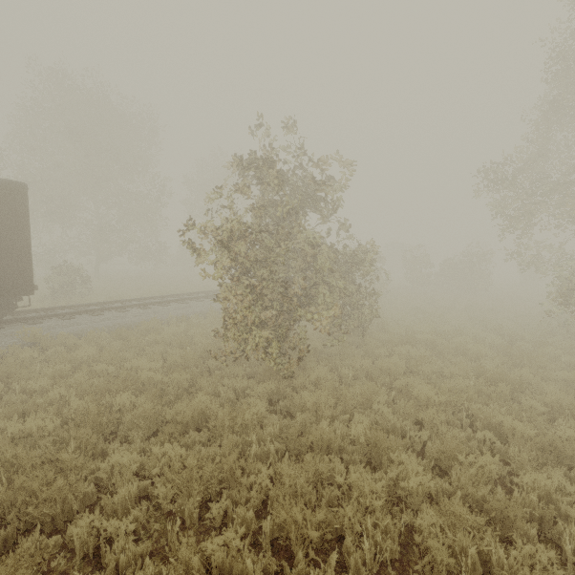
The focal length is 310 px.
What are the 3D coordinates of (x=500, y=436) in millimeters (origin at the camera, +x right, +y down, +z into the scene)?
(4184, 2923, 5976)

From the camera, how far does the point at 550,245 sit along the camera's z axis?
53.5ft

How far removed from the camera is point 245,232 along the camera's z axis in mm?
7334

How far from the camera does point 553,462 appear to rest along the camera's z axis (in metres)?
5.20

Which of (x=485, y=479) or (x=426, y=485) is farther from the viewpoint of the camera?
(x=485, y=479)

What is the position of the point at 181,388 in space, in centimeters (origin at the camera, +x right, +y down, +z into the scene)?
(-246, 233, 710)

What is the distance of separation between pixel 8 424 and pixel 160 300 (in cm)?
1194

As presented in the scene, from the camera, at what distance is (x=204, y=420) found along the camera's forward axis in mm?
6157

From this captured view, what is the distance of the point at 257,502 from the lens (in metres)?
4.19

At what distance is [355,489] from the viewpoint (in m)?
4.08

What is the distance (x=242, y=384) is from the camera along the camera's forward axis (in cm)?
739

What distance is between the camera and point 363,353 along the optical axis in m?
10.1

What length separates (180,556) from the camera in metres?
3.12

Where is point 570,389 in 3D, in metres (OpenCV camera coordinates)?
(7.11, 2.55, 7.61)

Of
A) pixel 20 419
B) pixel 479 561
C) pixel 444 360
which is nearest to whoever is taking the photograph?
pixel 479 561

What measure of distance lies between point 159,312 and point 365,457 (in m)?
11.9

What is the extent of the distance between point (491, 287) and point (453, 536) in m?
34.1

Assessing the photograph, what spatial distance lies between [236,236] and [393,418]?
5.26m

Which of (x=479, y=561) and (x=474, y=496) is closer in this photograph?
(x=479, y=561)

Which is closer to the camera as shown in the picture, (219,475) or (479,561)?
(479,561)

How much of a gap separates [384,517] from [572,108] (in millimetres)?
18032

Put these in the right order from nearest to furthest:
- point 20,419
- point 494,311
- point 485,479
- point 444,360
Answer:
point 485,479, point 20,419, point 444,360, point 494,311

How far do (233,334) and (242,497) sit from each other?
11.4 feet
